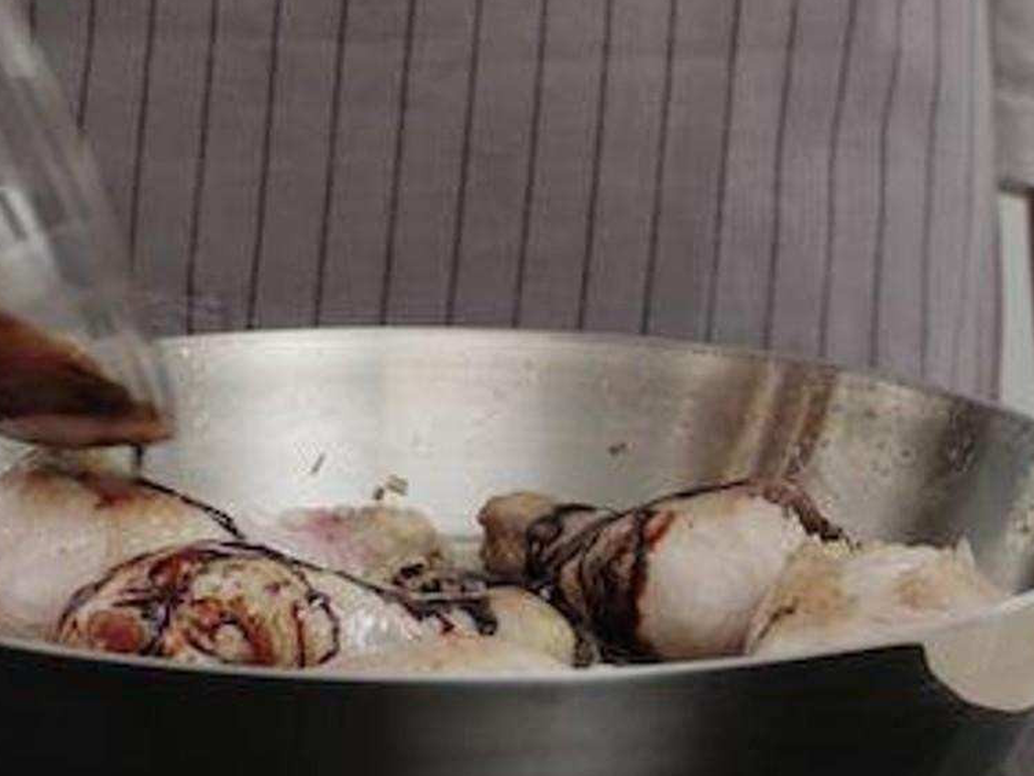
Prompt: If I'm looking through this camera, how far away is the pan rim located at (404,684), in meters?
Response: About 0.893m from the camera.

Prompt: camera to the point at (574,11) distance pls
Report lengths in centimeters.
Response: Somewhere near 147.4cm.

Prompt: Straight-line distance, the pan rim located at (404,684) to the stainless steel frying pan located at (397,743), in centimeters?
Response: Looks like 1.6cm.

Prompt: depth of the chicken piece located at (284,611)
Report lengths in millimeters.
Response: 971mm from the camera.

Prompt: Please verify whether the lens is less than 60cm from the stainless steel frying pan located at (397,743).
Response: no

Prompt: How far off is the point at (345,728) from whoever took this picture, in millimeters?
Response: Depth: 900mm.

